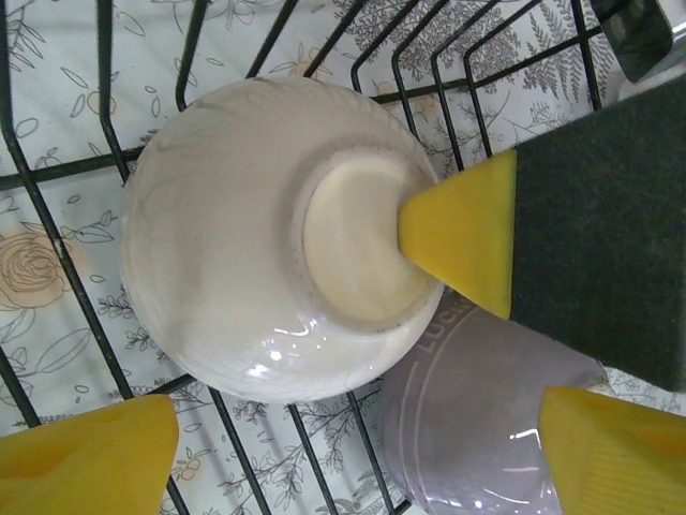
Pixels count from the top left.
Q1. To lose sight of the cream bowl at pixel (225, 236) as quickly as possible by panning, which way should the camera go, left or right?
A1. right

Q2. If you counted objects on each side of the photo's vertical midline, which side's count, left or right, would include the lilac bowl at pixel (471, 429)?
A2. right

Q3. Suppose the picture is rotated 270 degrees clockwise. Is the lilac bowl at pixel (471, 429) then in the top or bottom half?
A3. top

